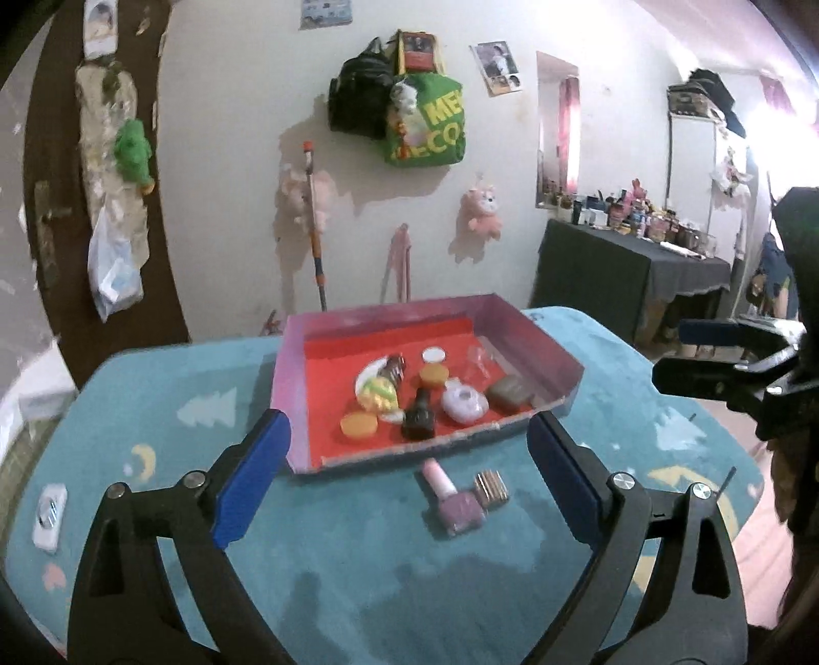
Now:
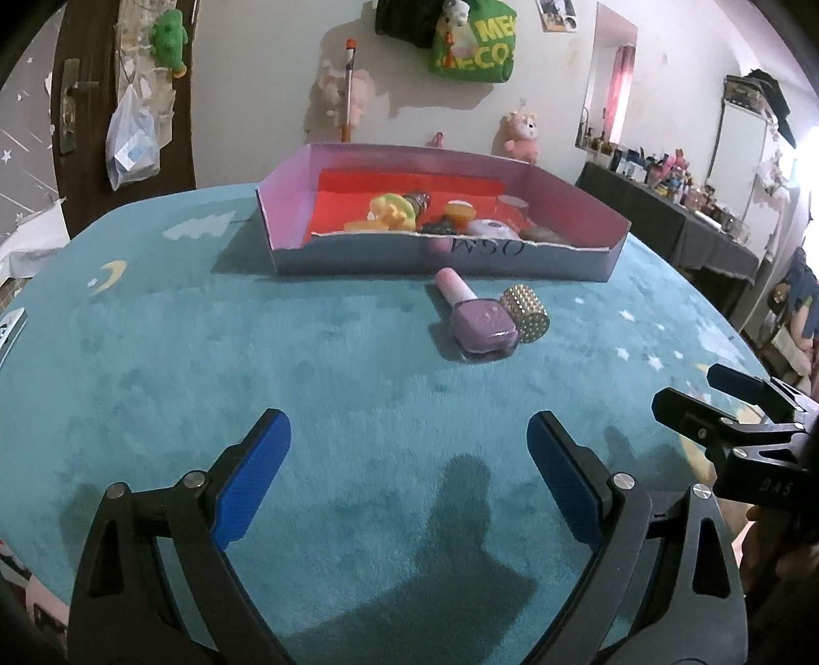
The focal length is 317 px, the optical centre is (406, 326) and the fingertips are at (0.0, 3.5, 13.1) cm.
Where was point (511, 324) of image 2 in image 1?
[480, 510]
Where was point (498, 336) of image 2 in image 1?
[472, 521]
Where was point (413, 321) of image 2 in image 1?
[409, 510]
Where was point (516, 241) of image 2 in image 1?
[481, 431]
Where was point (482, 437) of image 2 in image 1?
[467, 590]
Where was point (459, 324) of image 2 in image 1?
[444, 517]
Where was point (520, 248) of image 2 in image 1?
[486, 434]
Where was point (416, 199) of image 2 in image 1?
[395, 372]
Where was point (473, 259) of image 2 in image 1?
[449, 446]
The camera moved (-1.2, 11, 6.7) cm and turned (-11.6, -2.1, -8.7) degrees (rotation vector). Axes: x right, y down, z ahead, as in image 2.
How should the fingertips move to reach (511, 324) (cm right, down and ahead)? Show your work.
Same point in image 1: (480, 510)
Lens distortion: too large to triangulate
Depth by eye ≈ 17.6 cm
Right of the camera ≈ 6.0 cm
Down from the camera ≈ -0.1 cm
Offset = (right, down, depth) - fingertips = (6.0, -0.1, 17.6) - (0.0, 3.5, 13.1) = (6.0, -3.6, 4.5) cm
Between the fingers? no
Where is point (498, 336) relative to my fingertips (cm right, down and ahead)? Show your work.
Same point in image 1: (472, 521)
Lens distortion: too large to triangulate
Depth by eye ≈ 17.0 cm
Right of the camera ≈ 5.1 cm
Down from the camera ≈ 0.5 cm
Offset = (right, down, depth) - fingertips = (5.1, 0.5, 17.0) - (0.0, 3.5, 13.1) = (5.1, -3.0, 3.9) cm
Between the fingers? no
